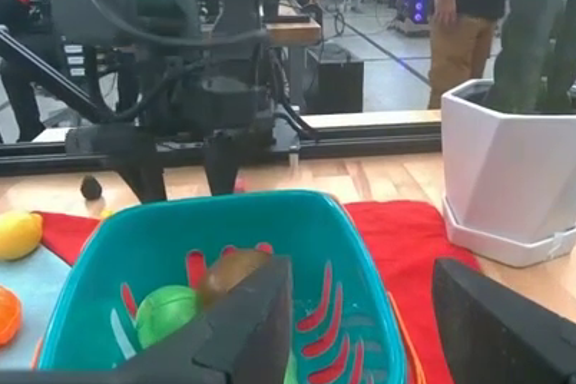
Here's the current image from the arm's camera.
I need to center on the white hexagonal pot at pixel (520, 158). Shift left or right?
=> right
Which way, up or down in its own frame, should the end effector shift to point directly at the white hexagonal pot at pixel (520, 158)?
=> down
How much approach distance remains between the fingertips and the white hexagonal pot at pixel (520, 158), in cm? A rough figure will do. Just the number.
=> 27
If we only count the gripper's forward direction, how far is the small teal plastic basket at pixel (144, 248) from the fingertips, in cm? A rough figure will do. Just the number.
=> 21
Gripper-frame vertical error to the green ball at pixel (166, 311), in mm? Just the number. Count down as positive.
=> 114
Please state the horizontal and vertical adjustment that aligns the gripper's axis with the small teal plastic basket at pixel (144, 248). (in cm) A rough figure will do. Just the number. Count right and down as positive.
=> [-14, 9]
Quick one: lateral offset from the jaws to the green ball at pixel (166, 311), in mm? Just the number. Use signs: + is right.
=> -110
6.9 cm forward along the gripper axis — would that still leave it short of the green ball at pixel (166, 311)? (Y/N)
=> Y.
